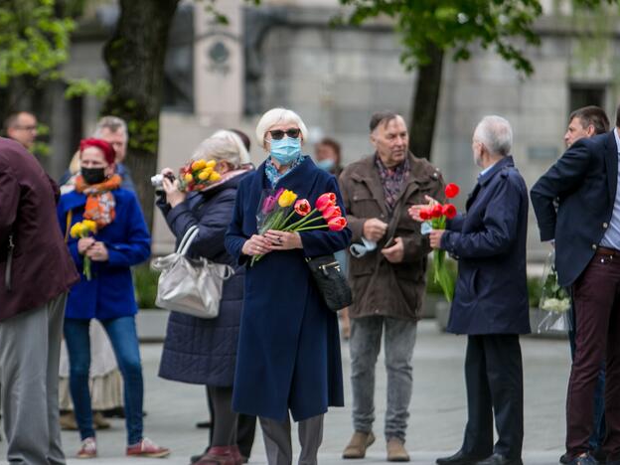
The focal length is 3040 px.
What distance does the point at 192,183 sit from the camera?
18526mm

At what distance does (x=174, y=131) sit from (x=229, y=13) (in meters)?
2.63

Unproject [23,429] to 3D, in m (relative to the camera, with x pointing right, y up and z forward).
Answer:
(-1.61, -1.11, 17.10)

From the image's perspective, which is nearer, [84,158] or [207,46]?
[84,158]

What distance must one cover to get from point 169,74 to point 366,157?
36999 millimetres

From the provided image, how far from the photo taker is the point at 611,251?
17.4m

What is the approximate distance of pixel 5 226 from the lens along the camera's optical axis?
16.7 meters

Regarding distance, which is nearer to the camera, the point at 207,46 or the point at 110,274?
the point at 110,274

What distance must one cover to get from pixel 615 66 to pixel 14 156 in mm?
38596

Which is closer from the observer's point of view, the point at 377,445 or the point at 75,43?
the point at 377,445

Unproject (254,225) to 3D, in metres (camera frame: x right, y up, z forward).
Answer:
(-0.30, 0.04, 16.47)

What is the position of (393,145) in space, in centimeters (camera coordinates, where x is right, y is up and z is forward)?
(55, 57, 2002)

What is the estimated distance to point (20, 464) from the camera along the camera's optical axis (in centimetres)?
1719

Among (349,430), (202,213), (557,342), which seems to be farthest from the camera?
(557,342)

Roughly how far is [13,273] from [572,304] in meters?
3.49

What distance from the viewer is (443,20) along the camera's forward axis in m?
36.3

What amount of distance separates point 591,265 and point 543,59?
45921 mm

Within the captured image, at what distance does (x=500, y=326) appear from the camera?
58.8 ft

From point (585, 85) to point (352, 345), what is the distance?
44.9 metres

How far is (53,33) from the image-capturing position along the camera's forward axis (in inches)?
2084

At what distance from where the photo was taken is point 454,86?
62493 mm

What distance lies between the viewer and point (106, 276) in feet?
68.1

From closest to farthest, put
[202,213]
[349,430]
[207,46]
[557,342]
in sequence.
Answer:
[202,213] → [349,430] → [557,342] → [207,46]
